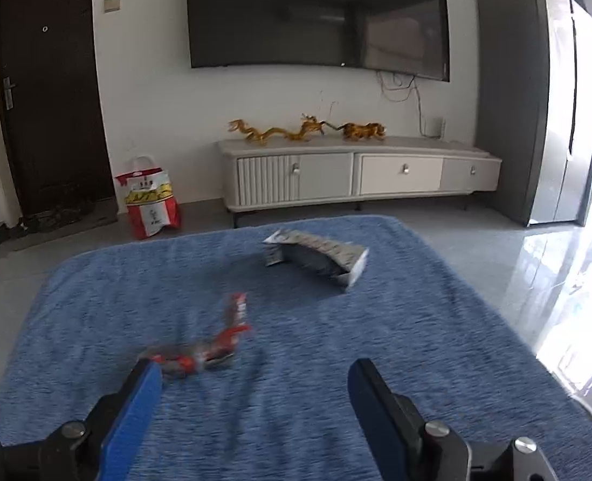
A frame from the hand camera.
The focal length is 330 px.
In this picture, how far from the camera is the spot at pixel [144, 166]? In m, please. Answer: Approx. 1.59 m
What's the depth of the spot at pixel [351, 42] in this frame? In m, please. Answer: Approx. 1.57 m
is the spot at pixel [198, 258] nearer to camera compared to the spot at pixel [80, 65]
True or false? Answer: True
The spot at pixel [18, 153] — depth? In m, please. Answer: Approx. 1.74 m
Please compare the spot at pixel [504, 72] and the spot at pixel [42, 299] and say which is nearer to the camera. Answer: The spot at pixel [42, 299]
